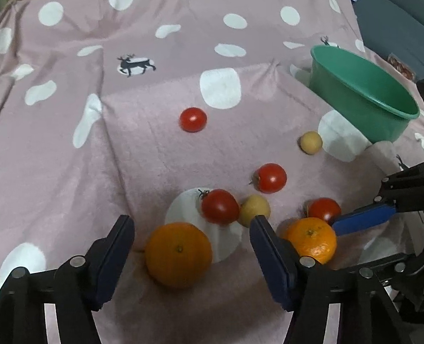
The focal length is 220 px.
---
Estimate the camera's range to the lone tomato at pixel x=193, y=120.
The lone tomato at pixel x=193, y=120 sits about 23.6 cm away.
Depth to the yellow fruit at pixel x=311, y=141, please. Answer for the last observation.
Approximately 22.8 cm.
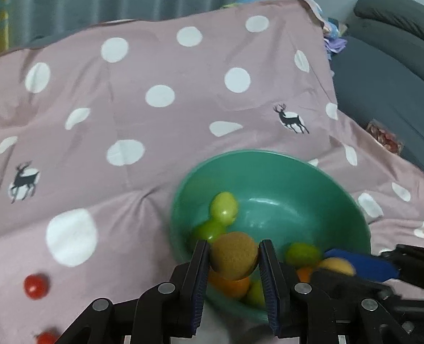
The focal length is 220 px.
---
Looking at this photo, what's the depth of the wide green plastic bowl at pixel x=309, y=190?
27.5 cm from the camera.
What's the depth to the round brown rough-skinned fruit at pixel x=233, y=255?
I'd estimate 10.3 cm.
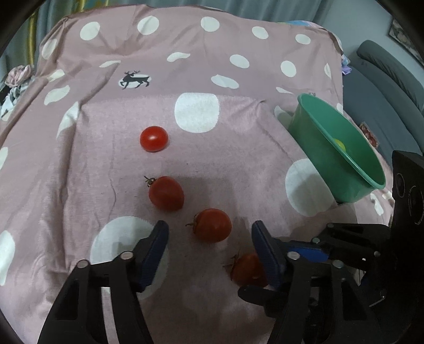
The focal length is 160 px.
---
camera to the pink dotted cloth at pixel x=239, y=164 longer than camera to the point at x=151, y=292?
yes
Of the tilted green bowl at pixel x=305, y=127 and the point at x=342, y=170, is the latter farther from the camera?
no
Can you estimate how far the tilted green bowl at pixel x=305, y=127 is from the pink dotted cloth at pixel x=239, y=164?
Close to 10.2 cm.
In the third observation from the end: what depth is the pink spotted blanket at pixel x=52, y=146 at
Maybe 21.5 cm.
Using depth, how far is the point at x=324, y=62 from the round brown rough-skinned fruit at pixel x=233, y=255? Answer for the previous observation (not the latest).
Somewhere around 66.8 cm.
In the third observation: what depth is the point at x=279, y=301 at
The depth is 7.2 cm.
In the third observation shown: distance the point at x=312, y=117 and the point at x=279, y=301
Around 18.9 cm, point to point.
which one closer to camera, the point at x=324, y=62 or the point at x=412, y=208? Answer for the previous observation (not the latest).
the point at x=412, y=208
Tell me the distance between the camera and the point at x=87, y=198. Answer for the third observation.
Roughly 11.9 cm.
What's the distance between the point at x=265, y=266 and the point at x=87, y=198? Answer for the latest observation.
Around 15.5 cm.
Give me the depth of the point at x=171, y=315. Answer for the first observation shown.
The camera is 12.4 cm from the point at x=171, y=315.
